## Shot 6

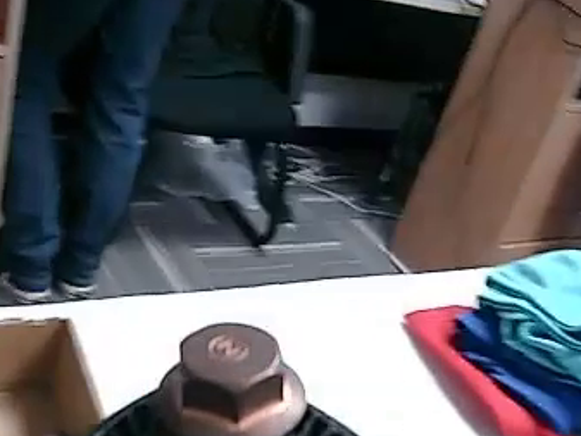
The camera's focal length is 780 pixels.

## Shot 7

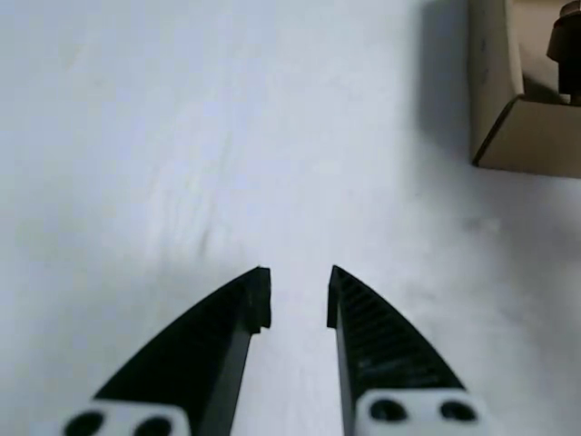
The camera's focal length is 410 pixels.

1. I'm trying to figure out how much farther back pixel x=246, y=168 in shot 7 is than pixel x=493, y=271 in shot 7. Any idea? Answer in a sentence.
It's 0.03 metres farther away.
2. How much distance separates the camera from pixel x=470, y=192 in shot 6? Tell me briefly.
2.10 metres or so.
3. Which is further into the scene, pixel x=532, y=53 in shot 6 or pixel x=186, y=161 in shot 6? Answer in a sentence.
Pixel x=186, y=161 in shot 6 is the more distant one.
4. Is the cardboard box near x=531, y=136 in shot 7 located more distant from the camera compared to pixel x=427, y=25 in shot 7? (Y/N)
N
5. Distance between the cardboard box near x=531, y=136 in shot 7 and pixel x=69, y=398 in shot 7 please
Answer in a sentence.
They're about 0.23 metres apart.
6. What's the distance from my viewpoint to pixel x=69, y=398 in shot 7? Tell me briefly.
0.17 metres.
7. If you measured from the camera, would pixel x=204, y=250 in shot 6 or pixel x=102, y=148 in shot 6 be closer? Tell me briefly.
Should be pixel x=102, y=148 in shot 6.
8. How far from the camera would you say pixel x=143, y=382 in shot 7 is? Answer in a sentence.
I'd estimate 0.08 metres.
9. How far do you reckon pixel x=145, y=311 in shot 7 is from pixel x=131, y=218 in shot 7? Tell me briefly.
Around 0.05 metres.
